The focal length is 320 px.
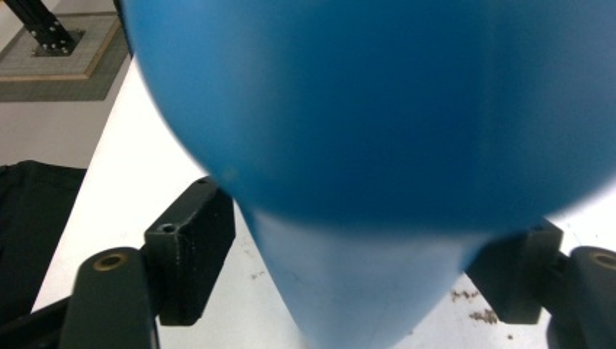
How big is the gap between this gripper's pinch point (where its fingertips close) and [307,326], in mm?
58

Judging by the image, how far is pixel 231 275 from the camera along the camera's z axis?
6.80 inches

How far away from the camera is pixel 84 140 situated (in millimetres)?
1124

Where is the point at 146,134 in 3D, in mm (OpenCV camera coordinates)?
(-119, -29, 231)

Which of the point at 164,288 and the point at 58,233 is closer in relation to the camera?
the point at 164,288

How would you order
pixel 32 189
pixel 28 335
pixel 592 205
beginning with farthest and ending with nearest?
pixel 32 189, pixel 592 205, pixel 28 335

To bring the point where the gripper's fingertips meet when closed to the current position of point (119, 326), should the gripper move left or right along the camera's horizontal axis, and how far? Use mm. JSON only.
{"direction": "left", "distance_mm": 39}

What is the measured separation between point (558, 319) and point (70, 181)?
42.0cm

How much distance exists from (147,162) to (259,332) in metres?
0.137

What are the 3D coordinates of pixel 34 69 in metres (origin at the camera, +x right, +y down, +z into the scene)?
(-1.131, -0.434, 1.298)

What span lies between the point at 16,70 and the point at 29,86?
0.304ft

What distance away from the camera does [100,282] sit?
0.200 ft

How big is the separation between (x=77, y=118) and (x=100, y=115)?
8.7 centimetres

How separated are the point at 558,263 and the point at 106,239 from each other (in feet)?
0.699

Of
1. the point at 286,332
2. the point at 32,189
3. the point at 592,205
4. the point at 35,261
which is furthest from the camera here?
the point at 32,189

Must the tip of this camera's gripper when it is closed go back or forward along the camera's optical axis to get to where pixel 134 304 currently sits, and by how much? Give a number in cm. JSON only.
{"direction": "back", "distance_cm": 5.7}

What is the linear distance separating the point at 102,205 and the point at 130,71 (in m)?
0.131

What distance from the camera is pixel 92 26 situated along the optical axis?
4.732 ft

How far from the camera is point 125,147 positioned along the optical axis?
22.6 cm

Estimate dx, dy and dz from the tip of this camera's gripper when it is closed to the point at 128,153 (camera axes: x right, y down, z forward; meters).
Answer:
(-0.135, -0.021, 0.110)

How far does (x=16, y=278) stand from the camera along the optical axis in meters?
0.300

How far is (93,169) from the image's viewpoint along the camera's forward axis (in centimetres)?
21.7

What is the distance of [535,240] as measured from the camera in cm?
7.2

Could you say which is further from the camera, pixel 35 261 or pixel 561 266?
pixel 35 261

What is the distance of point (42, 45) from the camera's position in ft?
4.407

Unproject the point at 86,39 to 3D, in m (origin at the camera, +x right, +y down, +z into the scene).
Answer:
(-0.980, -0.594, 1.388)
